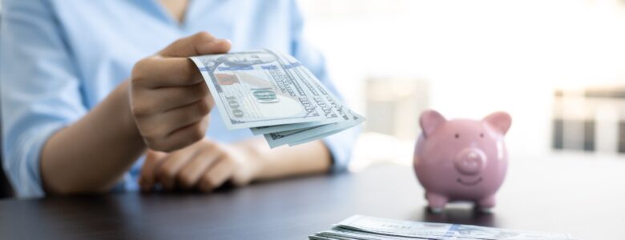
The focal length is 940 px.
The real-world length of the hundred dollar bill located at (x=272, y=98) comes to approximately 15 centimetres.
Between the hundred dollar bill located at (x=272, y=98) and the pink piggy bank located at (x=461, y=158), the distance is 17 centimetres.
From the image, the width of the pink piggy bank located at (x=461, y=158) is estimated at 10 centimetres.
